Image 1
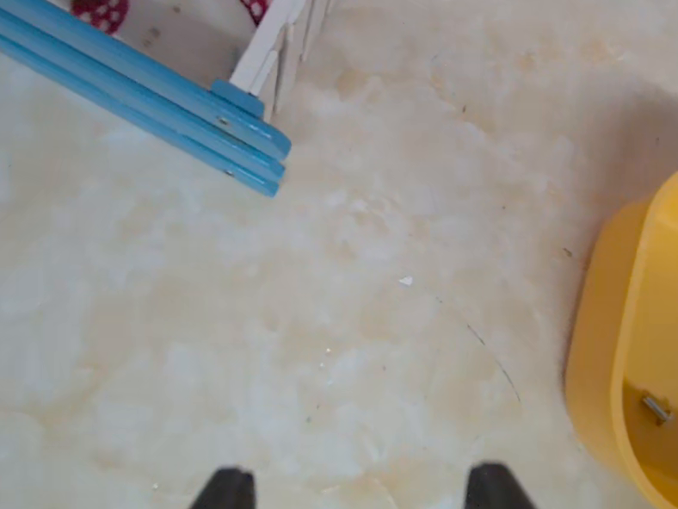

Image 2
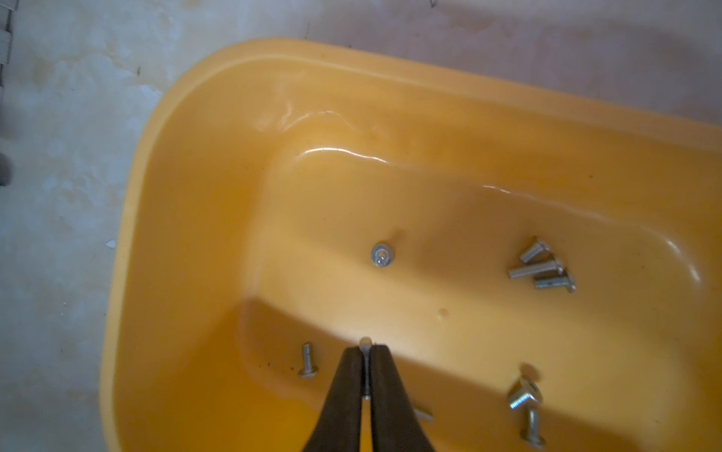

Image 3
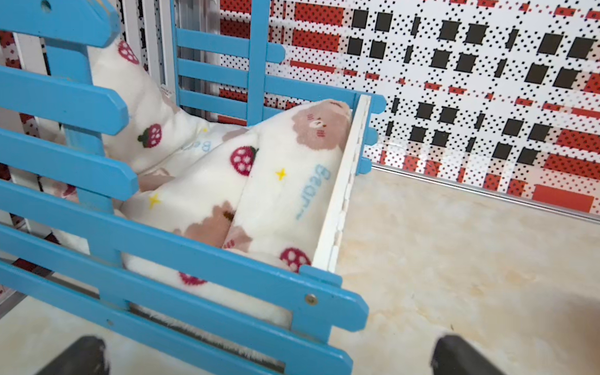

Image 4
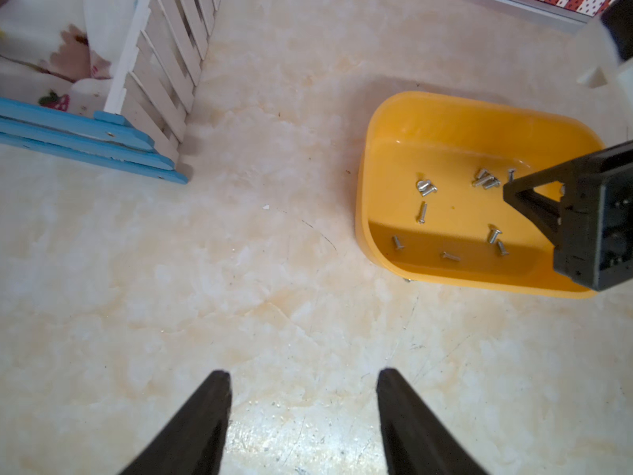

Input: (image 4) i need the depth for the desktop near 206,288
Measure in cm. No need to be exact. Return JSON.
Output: {"result_cm": 27}
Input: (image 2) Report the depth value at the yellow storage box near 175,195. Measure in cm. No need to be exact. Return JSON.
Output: {"result_cm": 10}
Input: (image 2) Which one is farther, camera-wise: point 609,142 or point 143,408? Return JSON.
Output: {"result": "point 143,408"}
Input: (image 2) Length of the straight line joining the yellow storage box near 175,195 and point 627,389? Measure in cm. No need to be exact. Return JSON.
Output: {"result_cm": 22}
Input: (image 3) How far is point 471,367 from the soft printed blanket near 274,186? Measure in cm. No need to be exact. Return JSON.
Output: {"result_cm": 22}
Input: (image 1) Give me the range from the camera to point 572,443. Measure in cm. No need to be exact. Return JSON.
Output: {"result_cm": 33}
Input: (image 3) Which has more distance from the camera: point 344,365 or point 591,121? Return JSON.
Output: {"result": "point 591,121"}
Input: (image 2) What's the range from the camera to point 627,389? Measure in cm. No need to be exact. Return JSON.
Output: {"result_cm": 12}
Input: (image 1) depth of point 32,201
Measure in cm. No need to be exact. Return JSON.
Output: {"result_cm": 29}
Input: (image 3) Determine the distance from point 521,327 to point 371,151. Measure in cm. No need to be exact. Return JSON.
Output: {"result_cm": 29}
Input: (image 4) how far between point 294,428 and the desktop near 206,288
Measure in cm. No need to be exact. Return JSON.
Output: {"result_cm": 16}
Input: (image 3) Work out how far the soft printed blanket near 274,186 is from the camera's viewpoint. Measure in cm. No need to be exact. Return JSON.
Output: {"result_cm": 30}
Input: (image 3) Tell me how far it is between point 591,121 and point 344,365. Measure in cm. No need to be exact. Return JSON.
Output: {"result_cm": 46}
